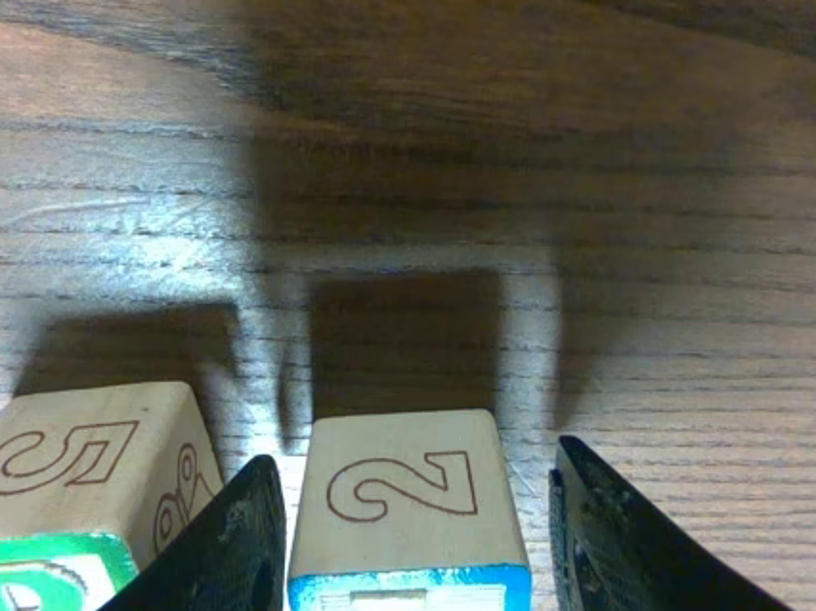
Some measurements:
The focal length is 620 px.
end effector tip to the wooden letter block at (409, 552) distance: 1.8 cm.
